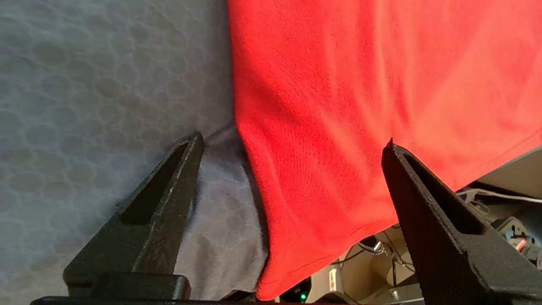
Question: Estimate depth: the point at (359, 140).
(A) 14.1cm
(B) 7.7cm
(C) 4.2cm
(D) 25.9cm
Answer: A

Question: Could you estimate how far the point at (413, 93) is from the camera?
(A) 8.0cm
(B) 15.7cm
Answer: B

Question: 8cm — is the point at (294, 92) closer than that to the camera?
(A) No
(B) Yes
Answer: A

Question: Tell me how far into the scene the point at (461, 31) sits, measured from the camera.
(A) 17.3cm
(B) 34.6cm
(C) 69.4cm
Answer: A

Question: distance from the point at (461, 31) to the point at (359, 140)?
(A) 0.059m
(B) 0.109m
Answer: B

